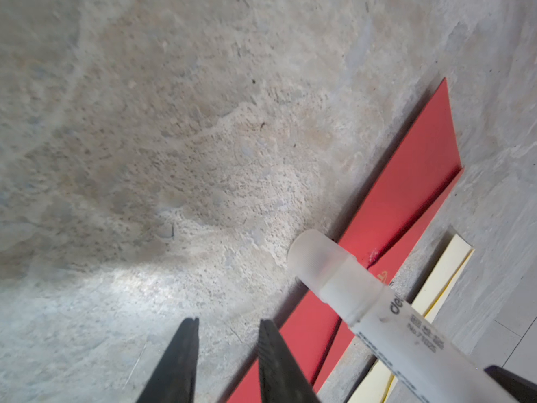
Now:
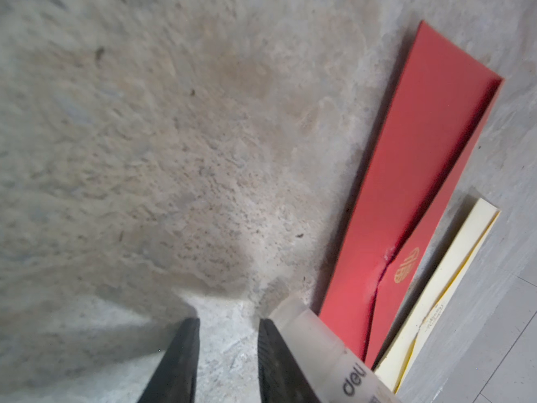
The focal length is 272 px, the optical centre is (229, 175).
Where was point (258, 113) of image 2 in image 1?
[321, 158]
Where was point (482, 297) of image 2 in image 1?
[460, 331]
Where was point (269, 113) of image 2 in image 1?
[327, 159]
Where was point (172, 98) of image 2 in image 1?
[284, 147]
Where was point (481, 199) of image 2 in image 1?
[456, 236]
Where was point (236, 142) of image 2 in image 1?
[308, 174]
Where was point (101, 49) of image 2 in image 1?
[263, 122]
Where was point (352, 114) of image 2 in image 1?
[372, 163]
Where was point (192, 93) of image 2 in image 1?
[293, 145]
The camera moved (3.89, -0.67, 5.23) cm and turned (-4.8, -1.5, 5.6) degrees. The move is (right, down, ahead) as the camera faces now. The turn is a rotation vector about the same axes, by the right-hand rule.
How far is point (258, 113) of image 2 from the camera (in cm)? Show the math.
In image 1: (321, 158)
Lens distortion: small
With the camera's turn undone = (321, 158) rotated by (4.8, 1.5, -5.6) degrees = (327, 125)
Shift in x = 327 - 258 = 69 px
Pixels from centre = 327 - 229 = 98 px
Depth = (focal length * move right - pixels from centre * move ahead) / shift = (272 * 3.89 - 98 * 5.23) / 69 = (1058.08 - 512.54) / 69 = 545.54 / 69 = 7.9 cm
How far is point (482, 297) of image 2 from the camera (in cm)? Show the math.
In image 1: (460, 331)
Lens distortion: small, but non-square pixels can throw off triangulation
Depth by eye ≈ 40.9 cm
